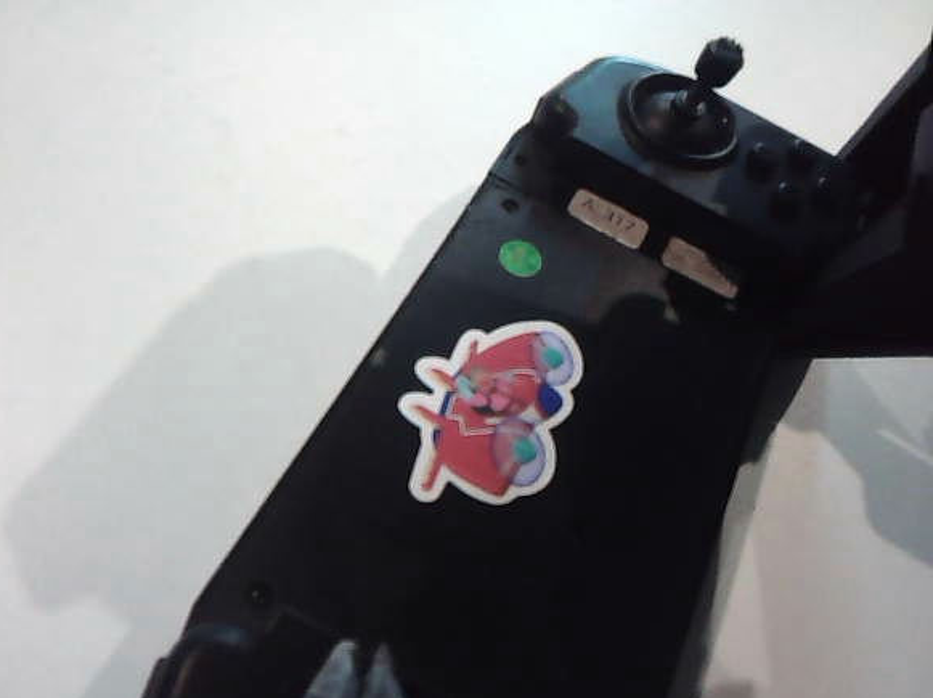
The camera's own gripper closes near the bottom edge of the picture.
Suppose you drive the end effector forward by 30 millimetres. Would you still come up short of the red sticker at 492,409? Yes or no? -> Yes.
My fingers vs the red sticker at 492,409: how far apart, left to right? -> Right by 0.02 metres.
